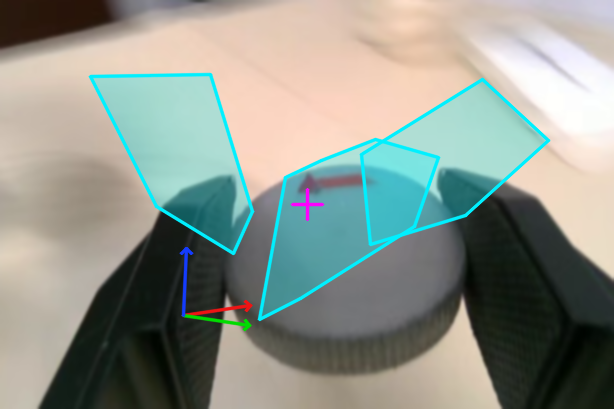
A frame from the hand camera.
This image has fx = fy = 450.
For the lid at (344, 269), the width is 1.7 inches.
